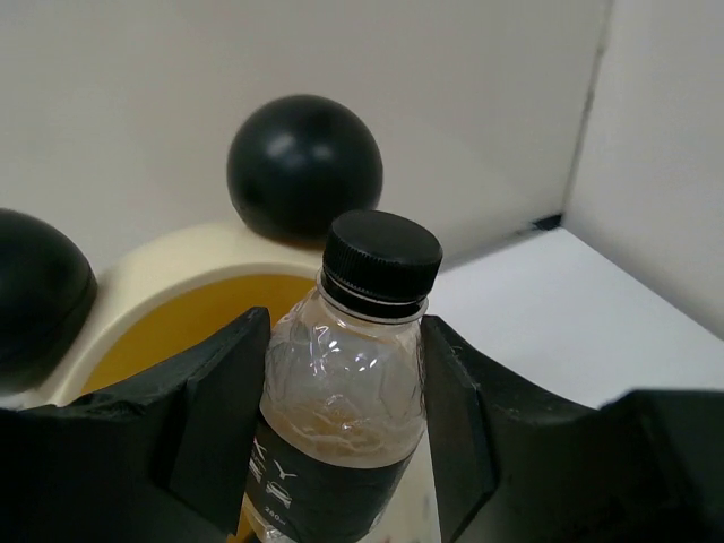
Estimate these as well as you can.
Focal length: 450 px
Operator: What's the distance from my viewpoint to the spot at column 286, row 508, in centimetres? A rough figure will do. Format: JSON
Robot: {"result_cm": 14}
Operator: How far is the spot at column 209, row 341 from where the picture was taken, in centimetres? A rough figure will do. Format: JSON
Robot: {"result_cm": 11}
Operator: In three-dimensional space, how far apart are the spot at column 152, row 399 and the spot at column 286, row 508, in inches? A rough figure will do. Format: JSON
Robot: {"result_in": 3}
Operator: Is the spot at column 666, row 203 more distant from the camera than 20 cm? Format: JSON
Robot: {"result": true}
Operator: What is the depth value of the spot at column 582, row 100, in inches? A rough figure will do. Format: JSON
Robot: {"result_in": 24}
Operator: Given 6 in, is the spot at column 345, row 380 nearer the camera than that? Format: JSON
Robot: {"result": true}
